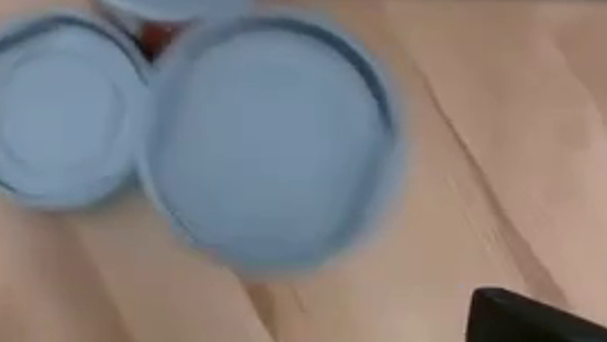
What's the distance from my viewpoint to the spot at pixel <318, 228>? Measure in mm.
183 mm
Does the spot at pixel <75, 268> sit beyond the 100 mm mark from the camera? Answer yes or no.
yes
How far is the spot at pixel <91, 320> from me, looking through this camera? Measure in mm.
244 mm
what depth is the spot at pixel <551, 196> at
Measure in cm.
27 cm
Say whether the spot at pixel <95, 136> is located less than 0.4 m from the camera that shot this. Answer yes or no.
yes
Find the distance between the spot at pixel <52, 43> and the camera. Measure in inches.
9 in
